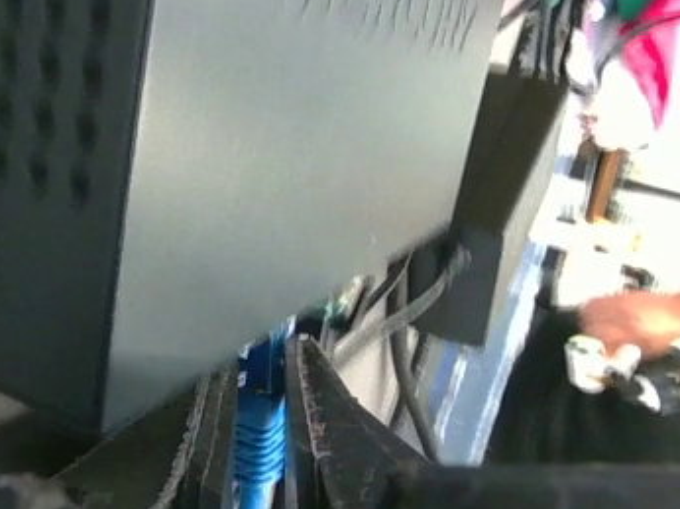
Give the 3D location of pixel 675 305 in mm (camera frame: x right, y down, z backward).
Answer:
(431, 66, -1033)

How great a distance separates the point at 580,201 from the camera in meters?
0.978

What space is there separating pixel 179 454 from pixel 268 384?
0.186 ft

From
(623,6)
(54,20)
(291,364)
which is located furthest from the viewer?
(623,6)

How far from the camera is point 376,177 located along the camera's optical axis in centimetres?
13.8

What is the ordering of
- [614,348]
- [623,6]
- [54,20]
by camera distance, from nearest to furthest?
1. [54,20]
2. [623,6]
3. [614,348]

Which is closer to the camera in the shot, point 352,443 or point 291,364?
point 352,443

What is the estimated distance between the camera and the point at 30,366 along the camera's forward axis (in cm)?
7.5

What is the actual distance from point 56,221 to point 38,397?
19 mm

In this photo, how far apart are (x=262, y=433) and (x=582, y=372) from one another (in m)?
0.927

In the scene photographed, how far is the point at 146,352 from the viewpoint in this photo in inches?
3.10

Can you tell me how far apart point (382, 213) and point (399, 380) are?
7.16 inches

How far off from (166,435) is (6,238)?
32 mm

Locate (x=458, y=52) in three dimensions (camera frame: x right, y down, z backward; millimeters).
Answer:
(25, -43, -168)

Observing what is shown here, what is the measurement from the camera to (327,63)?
0.101 meters

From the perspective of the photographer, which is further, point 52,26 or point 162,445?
point 162,445

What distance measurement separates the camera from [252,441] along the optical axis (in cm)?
14.0

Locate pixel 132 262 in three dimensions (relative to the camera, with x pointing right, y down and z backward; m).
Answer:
(-0.020, 0.001, -0.072)

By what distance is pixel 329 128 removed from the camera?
0.109 metres

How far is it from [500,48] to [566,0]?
0.145 metres

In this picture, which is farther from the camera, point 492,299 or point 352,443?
point 492,299

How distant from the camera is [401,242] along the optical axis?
170 millimetres

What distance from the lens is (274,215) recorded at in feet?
0.325
